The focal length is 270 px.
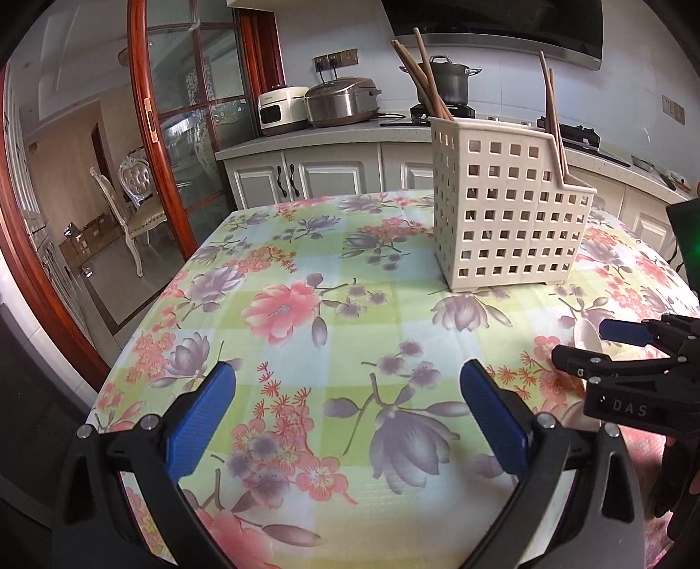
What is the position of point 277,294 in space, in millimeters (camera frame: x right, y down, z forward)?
(-73, 10, 270)

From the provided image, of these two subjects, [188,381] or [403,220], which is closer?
[188,381]

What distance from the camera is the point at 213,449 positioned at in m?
0.142

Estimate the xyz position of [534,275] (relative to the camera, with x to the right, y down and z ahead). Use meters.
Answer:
(0.177, -0.009, 0.221)

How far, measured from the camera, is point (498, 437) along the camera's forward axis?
72 millimetres

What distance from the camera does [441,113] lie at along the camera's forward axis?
0.650 ft

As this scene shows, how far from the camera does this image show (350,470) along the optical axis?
13.1cm

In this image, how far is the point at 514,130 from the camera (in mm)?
144

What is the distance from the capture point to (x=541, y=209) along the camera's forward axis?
0.180 metres

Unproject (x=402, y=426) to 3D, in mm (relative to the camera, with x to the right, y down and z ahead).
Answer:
(32, 87, 149)

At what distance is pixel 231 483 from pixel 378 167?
83.5 centimetres

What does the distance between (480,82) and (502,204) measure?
3.810ft

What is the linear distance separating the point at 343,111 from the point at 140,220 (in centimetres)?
202.5

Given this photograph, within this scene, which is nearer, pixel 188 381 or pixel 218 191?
pixel 188 381

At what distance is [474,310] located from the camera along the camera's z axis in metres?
0.220

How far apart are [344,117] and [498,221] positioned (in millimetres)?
973

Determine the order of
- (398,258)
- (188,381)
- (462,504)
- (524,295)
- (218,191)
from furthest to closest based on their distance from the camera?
(218,191) > (398,258) > (524,295) > (188,381) > (462,504)

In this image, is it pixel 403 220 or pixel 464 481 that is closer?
pixel 464 481

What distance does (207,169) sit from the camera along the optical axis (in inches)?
47.21

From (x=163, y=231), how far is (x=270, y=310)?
324.0cm

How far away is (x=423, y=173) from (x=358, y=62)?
2.834 ft

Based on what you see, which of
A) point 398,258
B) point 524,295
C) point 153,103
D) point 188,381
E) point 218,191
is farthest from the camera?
point 218,191

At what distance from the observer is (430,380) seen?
0.570 feet
